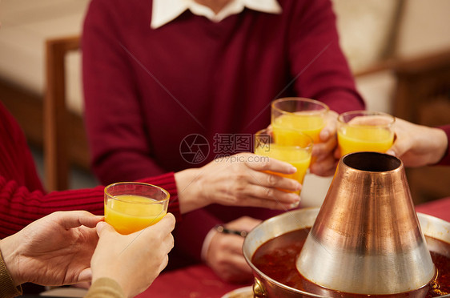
| closer to viewer the drinking glass @ (134,206) vs the wooden chair @ (61,119) | The drinking glass |
| camera range to the glass of orange juice @ (286,150) | 1197mm |
| camera-nearest of the spot at (110,254) and the spot at (90,110) | The spot at (110,254) |
| the spot at (232,166) compared to the spot at (111,45), nearer | The spot at (232,166) |
| 3D dist the glass of orange juice @ (286,150) to the drinking glass @ (134,206) | 305mm |
| line length the wooden chair @ (61,119) to the spot at (90,110) | 184mm |
